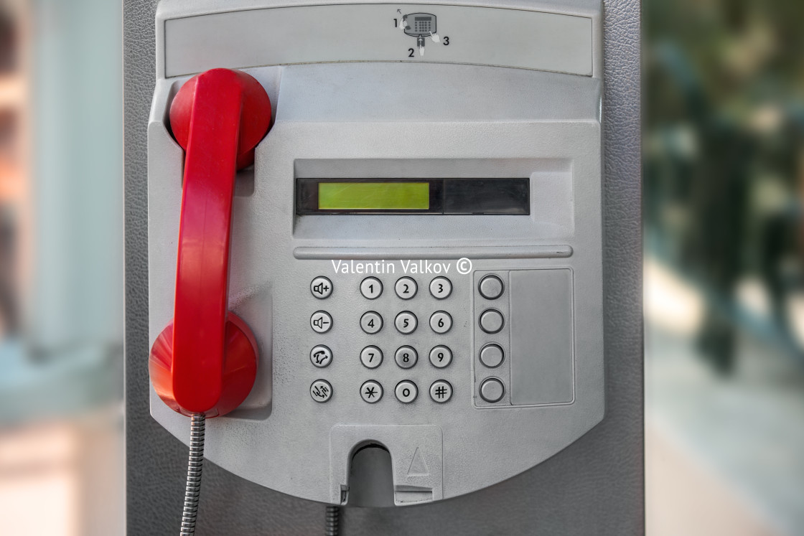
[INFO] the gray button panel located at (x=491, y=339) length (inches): 3
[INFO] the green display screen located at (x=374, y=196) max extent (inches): 3
